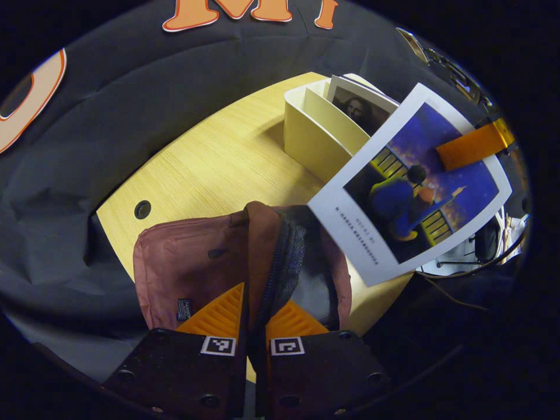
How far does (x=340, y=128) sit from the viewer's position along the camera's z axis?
361 mm

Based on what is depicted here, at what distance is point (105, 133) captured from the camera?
233mm

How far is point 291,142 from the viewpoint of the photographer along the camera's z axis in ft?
1.381

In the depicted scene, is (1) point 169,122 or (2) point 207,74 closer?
(2) point 207,74

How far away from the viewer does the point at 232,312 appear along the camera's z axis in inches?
3.68

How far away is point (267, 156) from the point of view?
0.471 m

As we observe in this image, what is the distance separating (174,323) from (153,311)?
48 mm

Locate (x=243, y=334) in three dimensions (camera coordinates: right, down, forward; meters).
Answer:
(-0.015, 0.071, 0.073)

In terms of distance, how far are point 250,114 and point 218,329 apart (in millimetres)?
623

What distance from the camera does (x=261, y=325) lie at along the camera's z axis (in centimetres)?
8.8

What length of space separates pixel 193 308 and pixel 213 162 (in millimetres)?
394

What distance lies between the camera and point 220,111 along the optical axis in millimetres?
524

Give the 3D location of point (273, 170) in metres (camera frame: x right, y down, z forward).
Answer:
(-0.014, -0.113, 0.457)

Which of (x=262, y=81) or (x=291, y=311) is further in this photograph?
(x=262, y=81)

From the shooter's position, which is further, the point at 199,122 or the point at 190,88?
the point at 199,122

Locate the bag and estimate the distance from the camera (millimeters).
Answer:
(191, 268), 292 millimeters

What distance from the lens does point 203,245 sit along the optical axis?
312 millimetres

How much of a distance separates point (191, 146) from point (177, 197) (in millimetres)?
187
